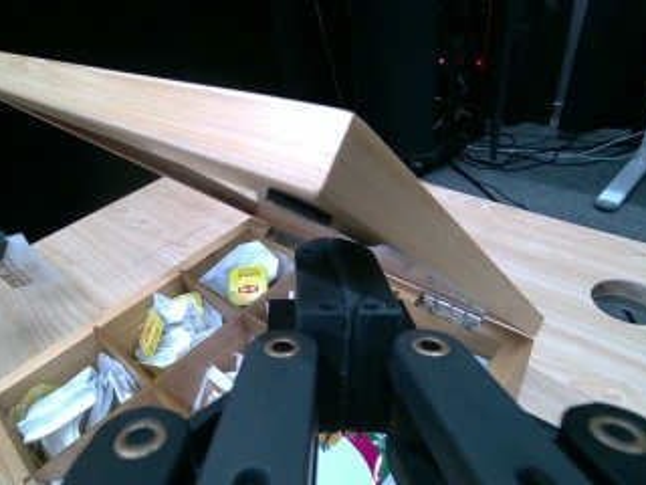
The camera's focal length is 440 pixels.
Q1. Which object, the surface at (457, 310) or the surface at (85, 279), has more distance to the camera? Answer in JSON.
A1. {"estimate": "surface at (85, 279)"}

Q2. Tell which is farther away: the surface at (332, 302) or the surface at (65, 429). Answer in JSON.
A2. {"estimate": "surface at (65, 429)"}

Q3. How far away does the surface at (35, 132) sit from the point where this was shot (millimetres)? Answer in JSON.
A3. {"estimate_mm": 924}

Q4. Check whether the distance from the camera to the surface at (499, 188) exceeds 4000 mm. Answer in JSON.
A4. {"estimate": false}

Q5. For this image, determine the depth of the surface at (515, 219). (Unit: millimetres) Answer in JSON.
A5. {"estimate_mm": 458}

Q6. I need the actual distance from the surface at (65, 429) to the surface at (35, 132), not the on-screen one. (Unit: millimetres) Answer in JSON.
A6. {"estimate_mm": 920}

Q7. What is the distance between the surface at (332, 302) and the surface at (457, 310), measured point to point (millimetres)? Answer in JSON.
A7. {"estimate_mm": 196}

